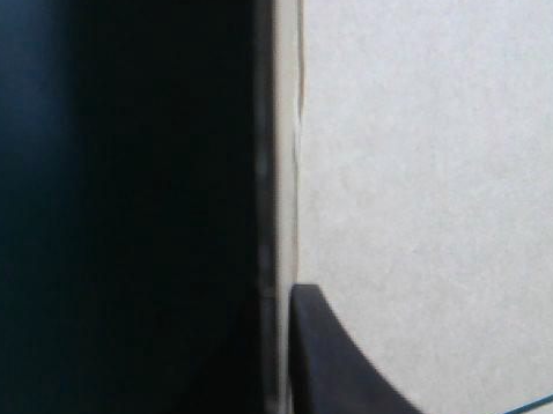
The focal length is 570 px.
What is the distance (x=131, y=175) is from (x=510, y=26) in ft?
0.406

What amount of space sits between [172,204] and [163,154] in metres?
0.013

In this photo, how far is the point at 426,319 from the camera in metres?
0.195

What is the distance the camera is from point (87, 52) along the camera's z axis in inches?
4.94

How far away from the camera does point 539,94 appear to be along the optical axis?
18.9 cm

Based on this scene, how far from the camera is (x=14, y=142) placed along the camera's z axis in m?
0.125

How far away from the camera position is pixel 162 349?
15.4 centimetres

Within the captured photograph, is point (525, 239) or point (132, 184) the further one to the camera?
point (525, 239)

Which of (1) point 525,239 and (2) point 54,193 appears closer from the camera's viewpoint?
(2) point 54,193

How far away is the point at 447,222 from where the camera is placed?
18.7cm

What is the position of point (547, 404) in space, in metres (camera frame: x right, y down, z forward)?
(0.110, 0.080, 0.238)

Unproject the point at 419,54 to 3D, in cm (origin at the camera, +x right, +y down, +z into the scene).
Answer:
(4.1, -4.4, 16.4)

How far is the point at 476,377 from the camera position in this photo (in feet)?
0.703

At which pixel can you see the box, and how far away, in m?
(467, 162), 0.184 m

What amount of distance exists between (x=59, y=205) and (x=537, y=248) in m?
0.164

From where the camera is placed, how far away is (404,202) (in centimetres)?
17.7
